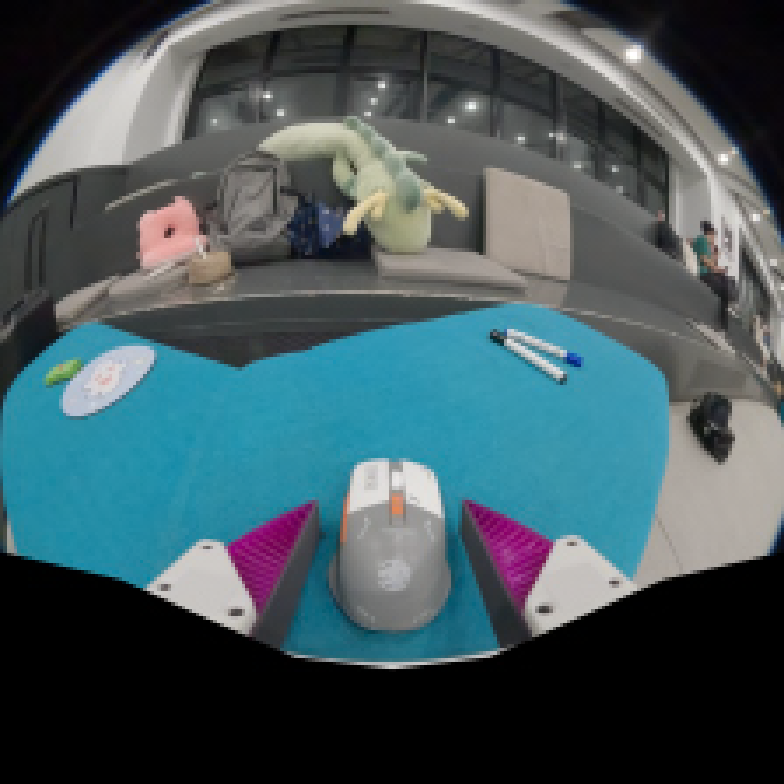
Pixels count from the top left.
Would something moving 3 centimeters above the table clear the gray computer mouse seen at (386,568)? no
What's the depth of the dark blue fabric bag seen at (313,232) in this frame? ~92.8 centimeters
